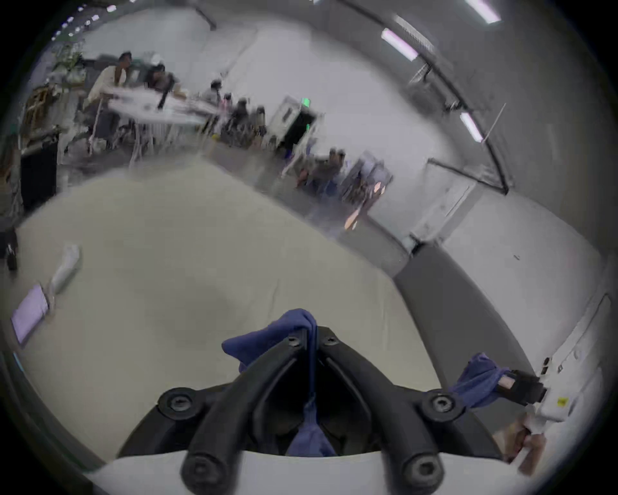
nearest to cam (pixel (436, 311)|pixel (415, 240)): pixel (436, 311)
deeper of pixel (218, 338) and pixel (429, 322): pixel (429, 322)
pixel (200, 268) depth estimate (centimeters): 50
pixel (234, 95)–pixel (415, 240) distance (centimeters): 842
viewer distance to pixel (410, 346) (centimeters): 86
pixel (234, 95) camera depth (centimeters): 485
